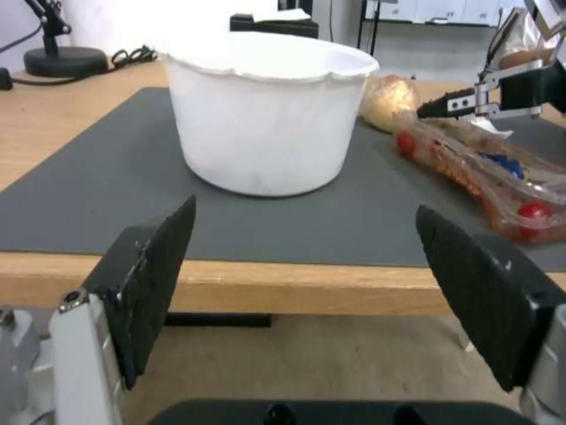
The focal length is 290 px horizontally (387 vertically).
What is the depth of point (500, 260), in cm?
8.3
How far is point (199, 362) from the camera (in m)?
1.023
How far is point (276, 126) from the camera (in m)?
0.242
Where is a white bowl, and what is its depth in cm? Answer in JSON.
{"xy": [266, 104], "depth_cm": 23.0}
